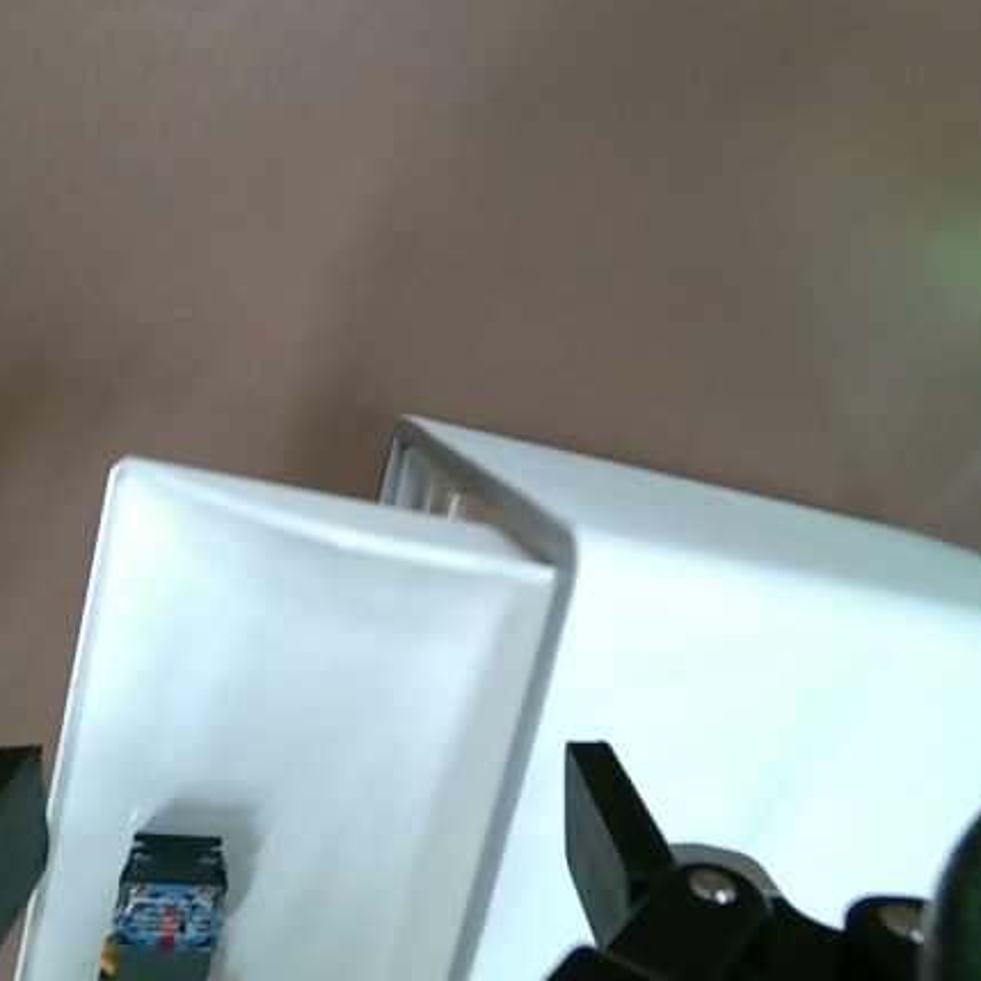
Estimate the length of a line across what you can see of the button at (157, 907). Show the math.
Real size ≈ 3.6 cm
Edges: (115, 907), (222, 907)
Size in pixels = 222 − 115 = 107 px
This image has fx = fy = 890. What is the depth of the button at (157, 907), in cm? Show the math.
Depth = focal length × real size / size in pixels = 890 × 3.6 / 107 = 29.9 cm
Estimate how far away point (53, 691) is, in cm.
51.9
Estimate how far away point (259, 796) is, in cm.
32.4
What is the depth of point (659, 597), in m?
0.253
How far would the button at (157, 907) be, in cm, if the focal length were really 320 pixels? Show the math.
Depth = focal length × real size / size in pixels = 320 × 3.6 / 107 = 10.8 cm
